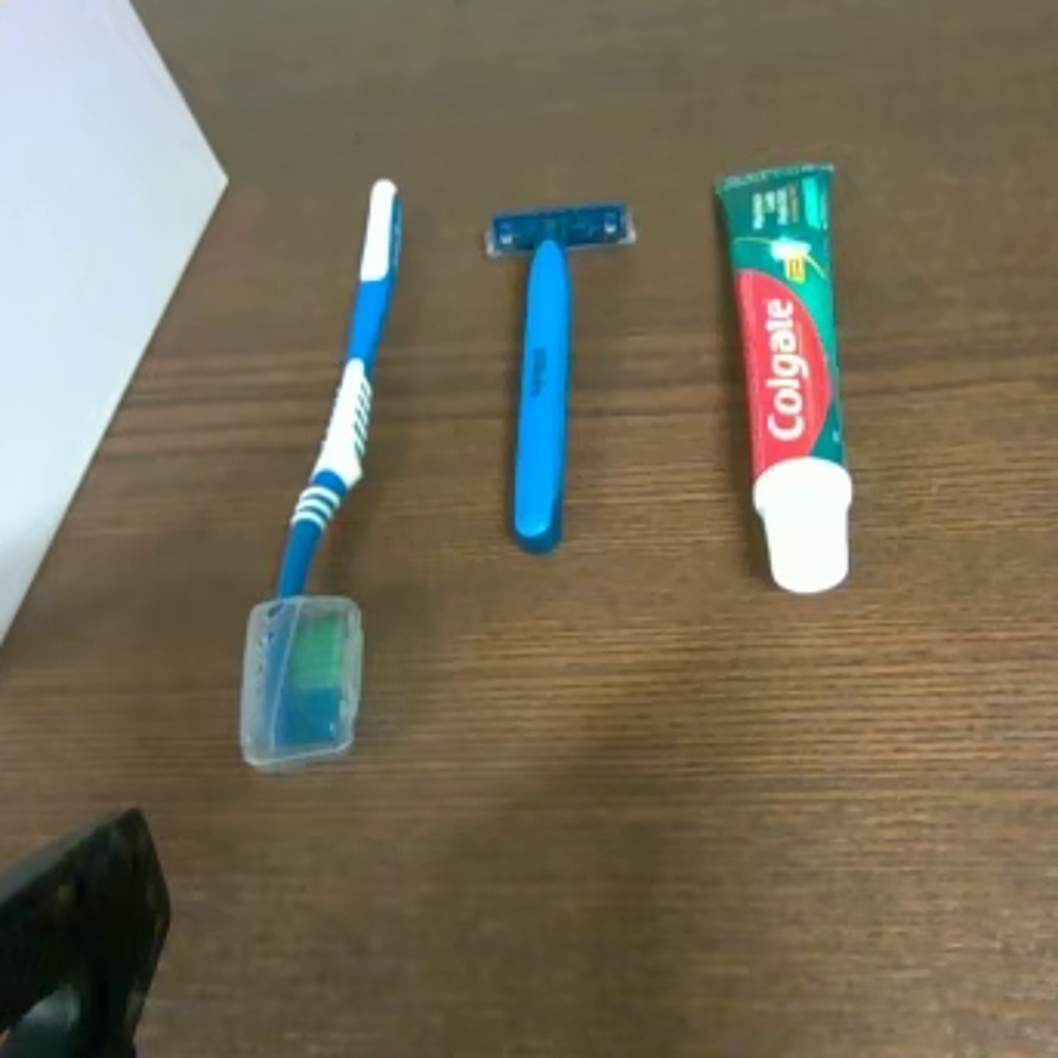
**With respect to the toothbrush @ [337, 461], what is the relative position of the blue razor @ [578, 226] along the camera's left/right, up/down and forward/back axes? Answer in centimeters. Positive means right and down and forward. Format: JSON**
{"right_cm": 5.7, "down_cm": -7.1, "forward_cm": 4.8}

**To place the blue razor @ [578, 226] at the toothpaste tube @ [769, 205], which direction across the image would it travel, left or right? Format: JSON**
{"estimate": "right"}

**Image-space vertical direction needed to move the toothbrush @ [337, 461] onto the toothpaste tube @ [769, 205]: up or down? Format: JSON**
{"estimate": "up"}

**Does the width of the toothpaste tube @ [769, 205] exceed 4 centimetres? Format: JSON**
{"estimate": false}

